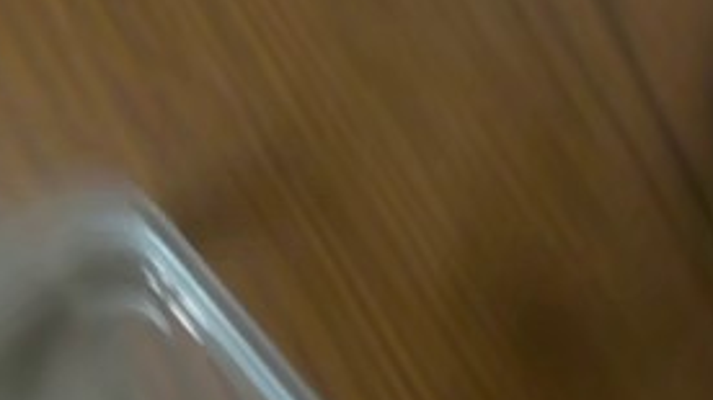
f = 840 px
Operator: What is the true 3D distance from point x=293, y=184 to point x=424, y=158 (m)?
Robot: about 0.047 m
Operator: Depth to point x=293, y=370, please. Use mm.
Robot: about 285 mm
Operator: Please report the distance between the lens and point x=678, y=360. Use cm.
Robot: about 31.3 cm
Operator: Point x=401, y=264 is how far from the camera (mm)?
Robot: about 297 mm
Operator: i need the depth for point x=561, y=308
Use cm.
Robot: about 30.7 cm
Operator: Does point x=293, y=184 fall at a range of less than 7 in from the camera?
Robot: nope
